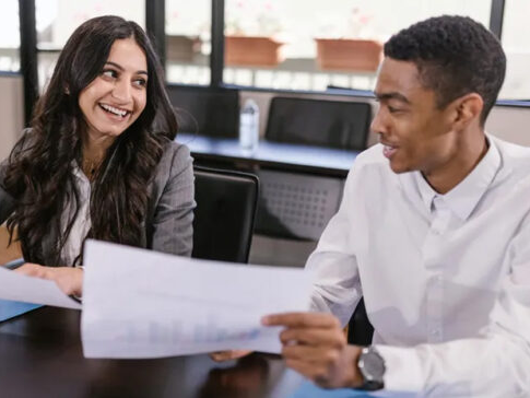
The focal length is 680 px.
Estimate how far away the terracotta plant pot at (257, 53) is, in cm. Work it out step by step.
Edges: (224, 51), (279, 52)
Physical span ≈ 33.9 cm
Span in pixels = √((279 − 224)² + (52 − 51)²) = 55 px
Distance from the camera = focal length × physical span ÷ span in pixels = 680 × 33.9 ÷ 55 = 419.1 cm
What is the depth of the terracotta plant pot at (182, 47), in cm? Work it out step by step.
Edges: (166, 47), (201, 47)
Physical span ≈ 21.9 cm
Span in pixels = 201 − 166 = 35 px
Distance from the camera = focal length × physical span ÷ span in pixels = 680 × 21.9 ÷ 35 = 425.5 cm
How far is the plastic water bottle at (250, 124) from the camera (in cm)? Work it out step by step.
Edges: (249, 98), (248, 150)
Physical span ≈ 24.4 cm
Span in pixels = √((249 − 248)² + (150 − 98)²) = 52 px
Distance from the camera = focal length × physical span ÷ span in pixels = 680 × 24.4 ÷ 52 = 319.1 cm
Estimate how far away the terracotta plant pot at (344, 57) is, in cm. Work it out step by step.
Edges: (317, 54), (381, 56)
Physical span ≈ 37.8 cm
Span in pixels = √((381 − 317)² + (56 − 54)²) = 64 px
Distance from the camera = focal length × physical span ÷ span in pixels = 680 × 37.8 ÷ 64 = 401.6 cm
